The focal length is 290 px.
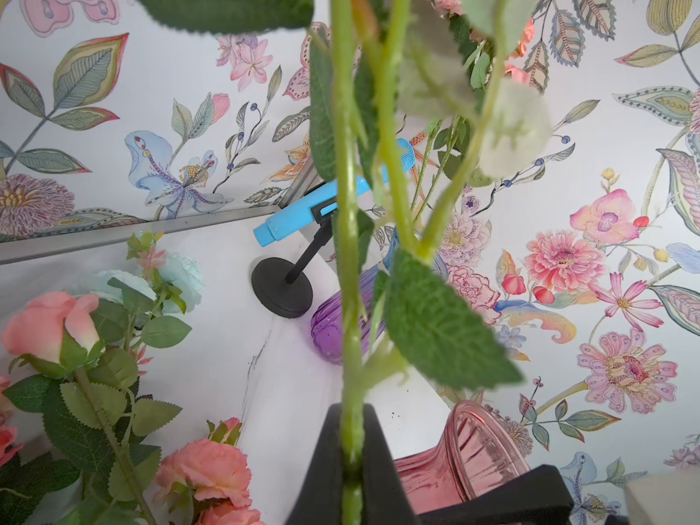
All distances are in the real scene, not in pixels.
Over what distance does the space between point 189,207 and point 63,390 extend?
1.034ft

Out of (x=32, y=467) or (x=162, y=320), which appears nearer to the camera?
(x=32, y=467)

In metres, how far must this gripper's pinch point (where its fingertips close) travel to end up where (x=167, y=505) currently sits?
0.23

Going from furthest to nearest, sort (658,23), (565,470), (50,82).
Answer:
(565,470) > (658,23) > (50,82)

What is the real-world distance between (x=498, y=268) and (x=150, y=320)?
0.57 metres

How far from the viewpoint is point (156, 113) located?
1.067 feet

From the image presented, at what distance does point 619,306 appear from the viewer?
0.51 m

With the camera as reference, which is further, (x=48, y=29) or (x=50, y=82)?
(x=50, y=82)

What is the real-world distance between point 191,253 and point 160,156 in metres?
0.13

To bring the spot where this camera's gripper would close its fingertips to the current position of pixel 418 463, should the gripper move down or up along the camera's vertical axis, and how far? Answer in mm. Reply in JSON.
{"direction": "down", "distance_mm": 107}

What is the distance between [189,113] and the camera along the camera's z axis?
14.01 inches

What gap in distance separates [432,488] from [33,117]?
0.43 meters

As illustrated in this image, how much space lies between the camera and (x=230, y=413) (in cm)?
33.6

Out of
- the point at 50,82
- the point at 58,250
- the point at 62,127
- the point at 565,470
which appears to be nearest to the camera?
the point at 50,82

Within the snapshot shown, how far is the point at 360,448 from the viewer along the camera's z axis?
75 millimetres

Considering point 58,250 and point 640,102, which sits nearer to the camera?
point 58,250

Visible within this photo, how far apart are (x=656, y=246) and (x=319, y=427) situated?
0.59m

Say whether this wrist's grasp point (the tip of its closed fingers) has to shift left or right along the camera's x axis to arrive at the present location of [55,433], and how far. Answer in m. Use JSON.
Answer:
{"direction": "left", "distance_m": 0.209}

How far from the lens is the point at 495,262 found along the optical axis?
1.902 ft

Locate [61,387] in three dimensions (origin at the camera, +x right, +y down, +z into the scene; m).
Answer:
(-0.219, 0.089, 0.228)

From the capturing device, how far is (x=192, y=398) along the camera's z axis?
0.32 m

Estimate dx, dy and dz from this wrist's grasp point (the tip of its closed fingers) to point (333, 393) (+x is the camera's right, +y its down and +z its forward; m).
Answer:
(-0.026, 0.134, 0.349)

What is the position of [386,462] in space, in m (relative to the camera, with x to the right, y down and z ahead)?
(0.009, 0.044, 0.070)

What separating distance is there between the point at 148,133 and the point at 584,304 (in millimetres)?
718

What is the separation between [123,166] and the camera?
1.130 ft

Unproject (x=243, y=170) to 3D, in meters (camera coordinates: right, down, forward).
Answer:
(-0.188, -0.153, 0.517)

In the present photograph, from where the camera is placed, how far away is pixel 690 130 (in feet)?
1.40
